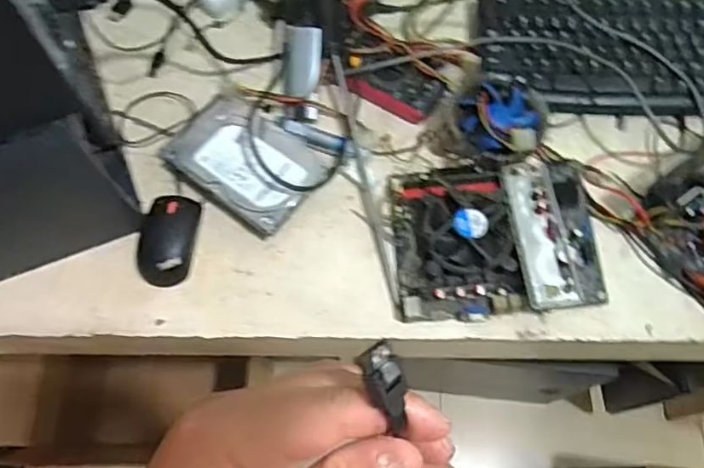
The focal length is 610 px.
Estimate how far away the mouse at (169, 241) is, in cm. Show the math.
Opposite edges: (176, 195), (157, 287)
True span ~ 10.0 cm
Apparent span = sqrt((176 - 157)**2 + (287 - 195)**2) = 94 px
Depth = focal length * true span / apparent span = 610 * 10.0 / 94 = 64.9 cm
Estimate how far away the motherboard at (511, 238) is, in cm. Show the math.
Opposite edges: (393, 252), (593, 227)
True span ~ 21.1 cm
Apparent span = sqrt((593 - 393)**2 + (252 - 227)**2) = 202 px
Depth = focal length * true span / apparent span = 610 * 21.1 / 202 = 63.7 cm
